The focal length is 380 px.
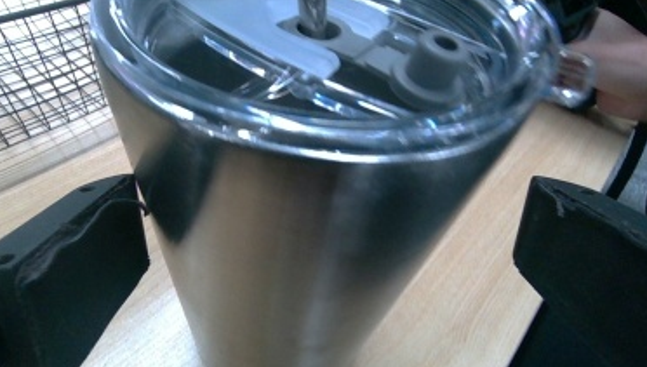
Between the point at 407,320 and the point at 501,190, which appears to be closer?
the point at 407,320

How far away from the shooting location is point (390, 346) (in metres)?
0.205

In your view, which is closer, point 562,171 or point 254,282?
point 254,282

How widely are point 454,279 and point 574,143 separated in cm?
20.6

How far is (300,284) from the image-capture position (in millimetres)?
88

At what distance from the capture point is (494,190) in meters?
0.296

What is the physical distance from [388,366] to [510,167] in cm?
20.0

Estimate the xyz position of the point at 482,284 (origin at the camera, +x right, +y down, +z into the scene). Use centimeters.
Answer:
(10.0, 6.4, 23.9)

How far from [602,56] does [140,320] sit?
376mm

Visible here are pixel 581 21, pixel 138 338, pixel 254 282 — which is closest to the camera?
pixel 254 282

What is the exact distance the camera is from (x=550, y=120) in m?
0.369

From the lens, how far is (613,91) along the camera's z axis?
12.62 inches

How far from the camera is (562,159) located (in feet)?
1.092

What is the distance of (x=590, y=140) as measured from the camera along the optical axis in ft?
1.169

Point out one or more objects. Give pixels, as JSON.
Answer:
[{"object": "basket", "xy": [7, 89]}, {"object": "tumbler", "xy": [312, 246]}]

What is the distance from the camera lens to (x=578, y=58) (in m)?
0.308

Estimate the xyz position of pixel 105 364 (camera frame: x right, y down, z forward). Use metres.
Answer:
(-0.108, 0.090, 0.178)

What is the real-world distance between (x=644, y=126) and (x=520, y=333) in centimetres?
24.1
